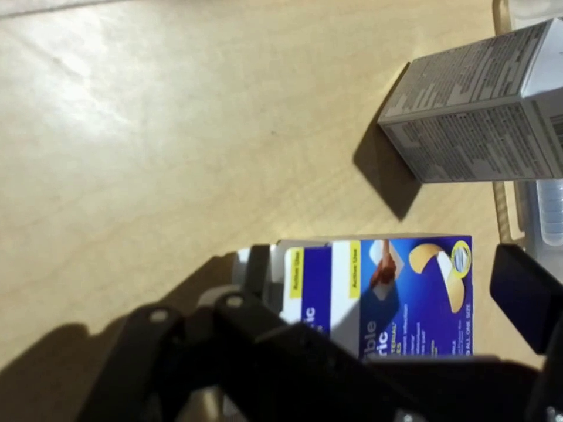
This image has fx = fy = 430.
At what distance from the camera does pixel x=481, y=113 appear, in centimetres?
Approx. 17.9 centimeters.
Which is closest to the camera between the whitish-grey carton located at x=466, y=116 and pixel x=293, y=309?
Pixel x=293, y=309.
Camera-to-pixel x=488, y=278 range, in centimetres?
Approx. 15.1 centimeters.
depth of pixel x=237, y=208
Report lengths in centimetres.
Approx. 17.4 centimeters.
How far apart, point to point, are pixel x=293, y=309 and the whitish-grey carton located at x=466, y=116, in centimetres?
Approx. 11.4 centimeters.
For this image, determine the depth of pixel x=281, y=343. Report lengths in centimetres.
Approx. 9.4 centimeters.
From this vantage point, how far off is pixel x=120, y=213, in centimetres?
Approx. 14.7 centimeters.
